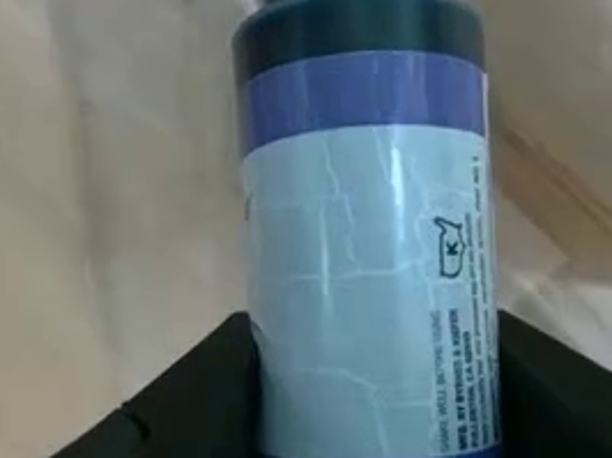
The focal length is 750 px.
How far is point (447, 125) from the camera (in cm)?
9.0
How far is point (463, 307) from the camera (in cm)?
8.9
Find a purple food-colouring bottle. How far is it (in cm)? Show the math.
Pixel: (373, 231)
Edge pixels: (247, 235), (490, 226)
Apparent size = √((490 - 247)² + (235 - 226)²) = 243 px
Real size ≈ 3.0 cm
Depth = focal length · real size / apparent size = 750 · 3.0 / 243 = 9.3 cm
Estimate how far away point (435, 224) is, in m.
0.088
